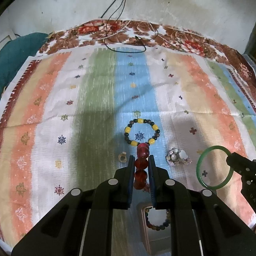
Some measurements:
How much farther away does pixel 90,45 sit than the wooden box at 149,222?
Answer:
30.4cm
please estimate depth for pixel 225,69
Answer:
51.9cm
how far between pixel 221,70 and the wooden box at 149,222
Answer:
80.6cm
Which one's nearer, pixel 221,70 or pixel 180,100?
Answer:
pixel 180,100
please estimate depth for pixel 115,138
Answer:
27.0cm
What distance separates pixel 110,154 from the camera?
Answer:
25.0cm
